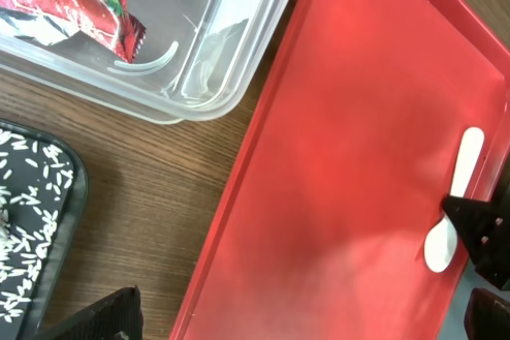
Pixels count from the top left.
[request] Camera view: the red-and-white wrapper near [89, 16] left or right of the gripper?
[reply] left
[request] What vertical correction in the tool frame aligns the tool tip with the red-and-white wrapper near [89, 16], in inches? Digits only. Positive means up.
[reply] 3.0
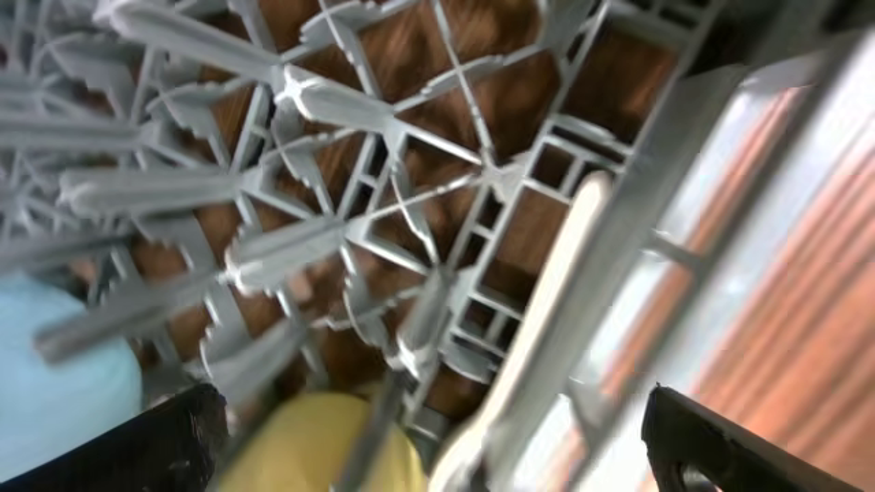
[request] Camera view: the rack near [347, 101] left or right of the gripper?
[reply] left
[request] What vertical correction in the tool frame aligns the tool tip with the rack near [347, 101], in inches? Digits only. Count up as positive.
[reply] 2.2
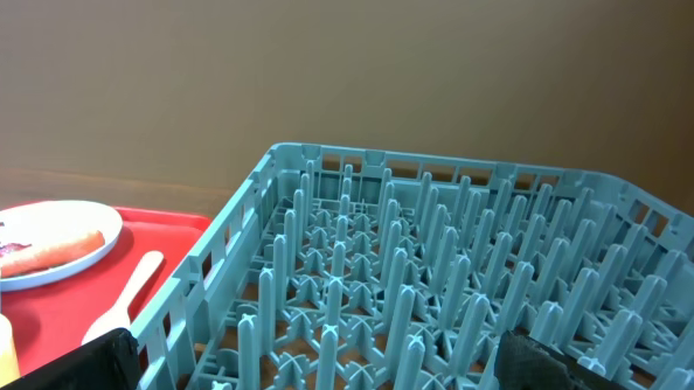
[request] Camera view: the tray near [75, 297] left or right of the gripper?
[reply] left
